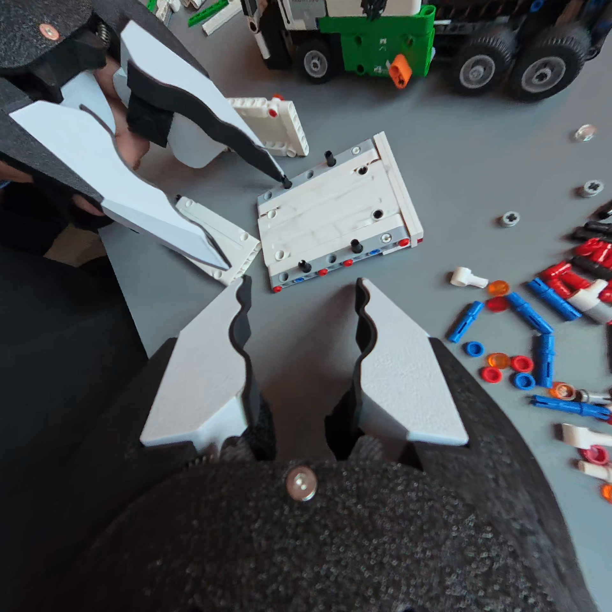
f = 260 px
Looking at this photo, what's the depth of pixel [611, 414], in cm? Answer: Depth: 10.6 centimeters.
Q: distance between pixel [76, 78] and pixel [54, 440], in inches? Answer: About 8.1 inches, straight-line.
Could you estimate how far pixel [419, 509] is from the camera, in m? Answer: Its depth is about 0.046 meters.
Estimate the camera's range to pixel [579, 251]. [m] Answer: 0.124 meters or so.
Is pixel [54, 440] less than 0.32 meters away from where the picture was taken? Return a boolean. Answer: True
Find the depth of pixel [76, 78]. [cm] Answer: I'd estimate 12.7 centimeters.
